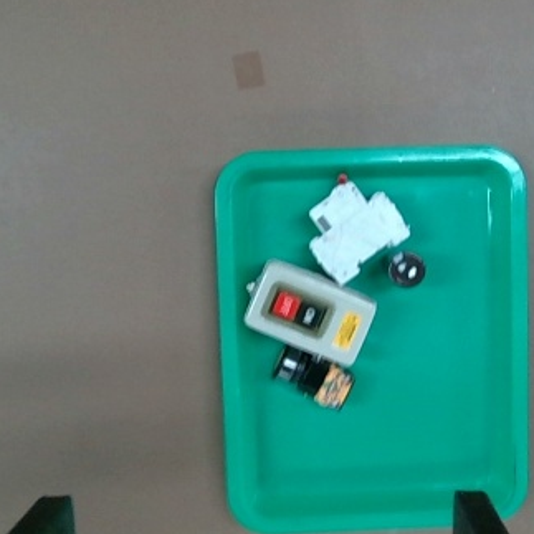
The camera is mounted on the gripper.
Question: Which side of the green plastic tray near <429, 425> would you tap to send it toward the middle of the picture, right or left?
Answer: right

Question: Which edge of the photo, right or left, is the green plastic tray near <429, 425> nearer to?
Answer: right

